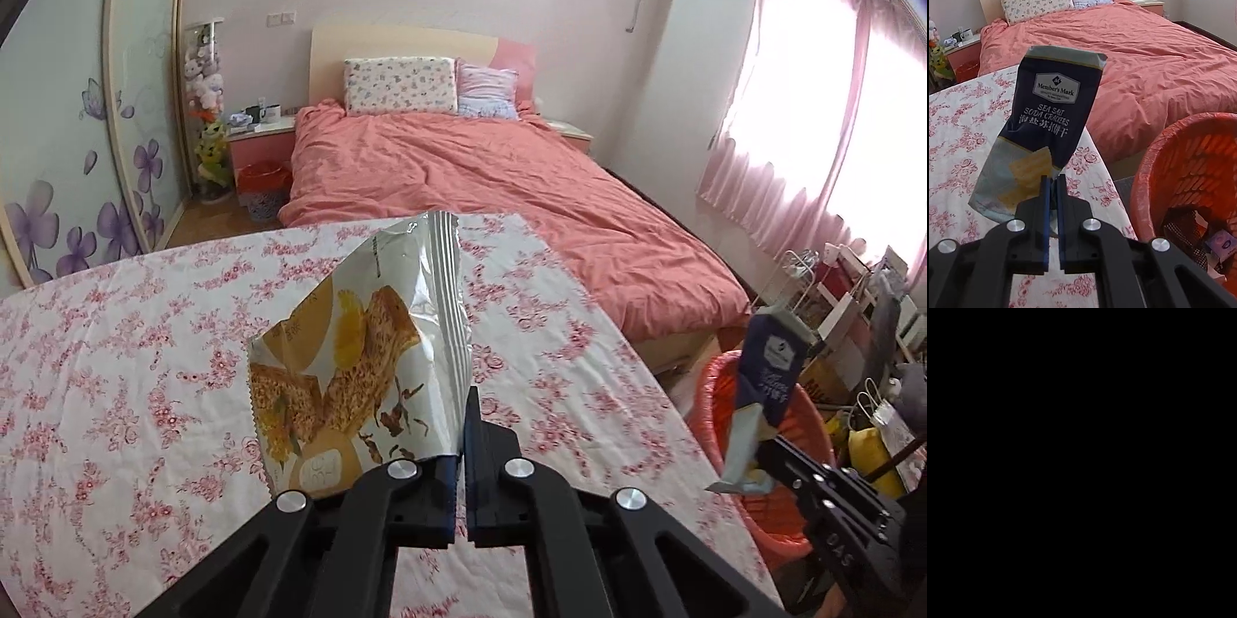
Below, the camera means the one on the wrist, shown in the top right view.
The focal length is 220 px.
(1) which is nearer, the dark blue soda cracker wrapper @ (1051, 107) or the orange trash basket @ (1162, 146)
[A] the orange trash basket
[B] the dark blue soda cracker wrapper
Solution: [B] the dark blue soda cracker wrapper
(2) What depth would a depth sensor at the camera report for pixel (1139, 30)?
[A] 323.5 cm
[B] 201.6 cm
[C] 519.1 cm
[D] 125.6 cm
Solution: [D] 125.6 cm
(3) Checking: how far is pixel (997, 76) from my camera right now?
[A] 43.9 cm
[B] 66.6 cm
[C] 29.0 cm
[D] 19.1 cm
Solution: [A] 43.9 cm
